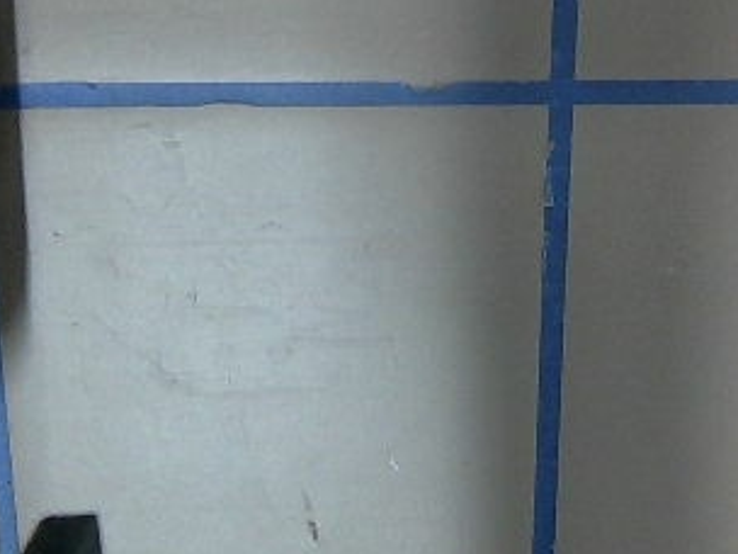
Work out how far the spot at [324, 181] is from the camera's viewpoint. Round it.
46 centimetres
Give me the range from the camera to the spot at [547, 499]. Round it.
49 centimetres
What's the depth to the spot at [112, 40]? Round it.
44 centimetres
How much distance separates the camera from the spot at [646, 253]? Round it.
46 centimetres
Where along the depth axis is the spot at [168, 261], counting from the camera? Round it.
47 centimetres
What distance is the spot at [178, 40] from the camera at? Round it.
44 centimetres
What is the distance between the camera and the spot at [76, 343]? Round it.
48 centimetres
